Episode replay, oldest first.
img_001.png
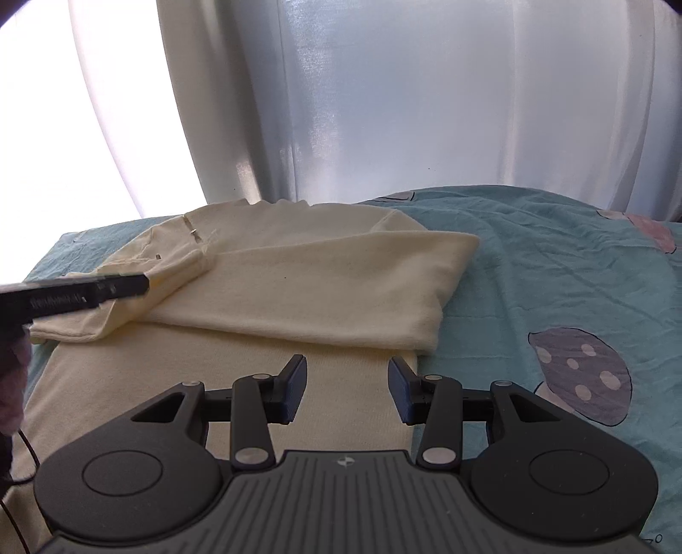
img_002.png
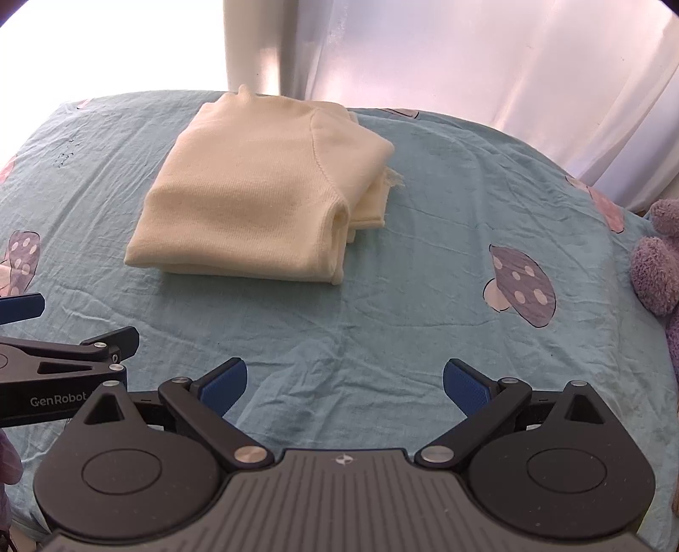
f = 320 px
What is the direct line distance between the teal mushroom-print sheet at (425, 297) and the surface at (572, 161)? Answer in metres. about 0.517m
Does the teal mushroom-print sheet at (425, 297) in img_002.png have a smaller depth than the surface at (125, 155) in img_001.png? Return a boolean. true
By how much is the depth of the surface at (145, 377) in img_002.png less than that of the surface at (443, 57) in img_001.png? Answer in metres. 0.113m
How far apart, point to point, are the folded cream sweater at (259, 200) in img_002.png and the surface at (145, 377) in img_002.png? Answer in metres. about 0.173m
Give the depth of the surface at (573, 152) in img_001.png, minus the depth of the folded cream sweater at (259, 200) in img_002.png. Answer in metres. 0.127m
